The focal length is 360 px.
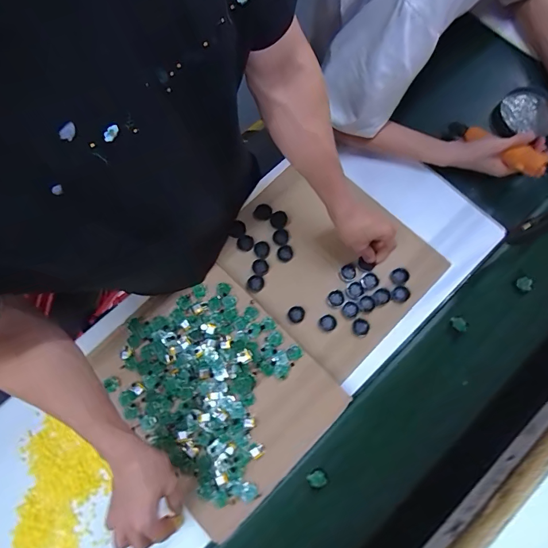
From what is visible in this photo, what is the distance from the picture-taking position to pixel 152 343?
605mm

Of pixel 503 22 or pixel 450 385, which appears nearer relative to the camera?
pixel 450 385

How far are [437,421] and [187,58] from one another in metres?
0.64

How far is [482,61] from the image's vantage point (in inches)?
29.61

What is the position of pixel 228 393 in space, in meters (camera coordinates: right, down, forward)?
(-0.073, 0.193, 0.585)

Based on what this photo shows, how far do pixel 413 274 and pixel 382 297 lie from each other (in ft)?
0.22

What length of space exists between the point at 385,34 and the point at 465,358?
1.697ft

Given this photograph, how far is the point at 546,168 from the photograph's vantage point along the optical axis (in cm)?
60.0

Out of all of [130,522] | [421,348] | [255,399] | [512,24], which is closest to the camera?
[130,522]

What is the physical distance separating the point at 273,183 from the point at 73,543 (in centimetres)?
67.7

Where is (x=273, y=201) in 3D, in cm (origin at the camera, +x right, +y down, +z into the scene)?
(-0.2, -13.8, 69.4)

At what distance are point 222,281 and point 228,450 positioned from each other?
0.27m

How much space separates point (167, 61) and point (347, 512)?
70.8 centimetres

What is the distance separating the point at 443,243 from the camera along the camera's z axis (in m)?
0.69

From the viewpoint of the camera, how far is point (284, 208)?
2.266ft

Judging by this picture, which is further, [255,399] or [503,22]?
[503,22]

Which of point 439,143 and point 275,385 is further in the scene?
point 439,143

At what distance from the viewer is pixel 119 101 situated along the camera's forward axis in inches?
10.01

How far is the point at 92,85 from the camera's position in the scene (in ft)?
0.77

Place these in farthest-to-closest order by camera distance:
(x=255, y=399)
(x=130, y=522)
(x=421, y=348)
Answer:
(x=421, y=348)
(x=255, y=399)
(x=130, y=522)

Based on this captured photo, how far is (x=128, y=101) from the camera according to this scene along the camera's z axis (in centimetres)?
25.9

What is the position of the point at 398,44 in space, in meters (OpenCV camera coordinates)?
(0.170, -0.313, 0.496)

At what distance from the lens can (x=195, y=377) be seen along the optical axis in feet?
1.93
